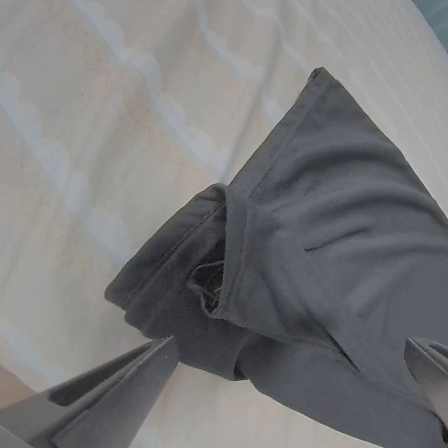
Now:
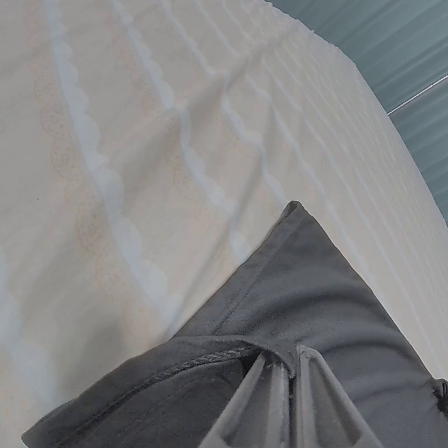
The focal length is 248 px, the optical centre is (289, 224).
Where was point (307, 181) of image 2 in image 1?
[327, 52]
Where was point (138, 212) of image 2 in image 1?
[176, 87]
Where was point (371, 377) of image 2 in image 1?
[407, 234]
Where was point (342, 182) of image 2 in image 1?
[363, 54]
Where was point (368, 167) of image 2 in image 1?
[388, 41]
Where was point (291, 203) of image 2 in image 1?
[316, 70]
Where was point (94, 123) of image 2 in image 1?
[115, 24]
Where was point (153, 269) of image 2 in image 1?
[199, 133]
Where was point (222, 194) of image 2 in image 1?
[248, 65]
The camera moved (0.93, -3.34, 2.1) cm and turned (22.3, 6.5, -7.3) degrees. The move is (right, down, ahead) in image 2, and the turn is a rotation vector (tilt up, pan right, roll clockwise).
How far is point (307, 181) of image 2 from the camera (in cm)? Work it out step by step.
Match in image 1: (327, 52)
Lens distortion: too large to triangulate
Estimated depth ≈ 29.2 cm
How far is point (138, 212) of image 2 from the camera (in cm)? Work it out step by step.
Match in image 1: (176, 87)
Lens distortion: too large to triangulate
Estimated depth ≈ 13.7 cm
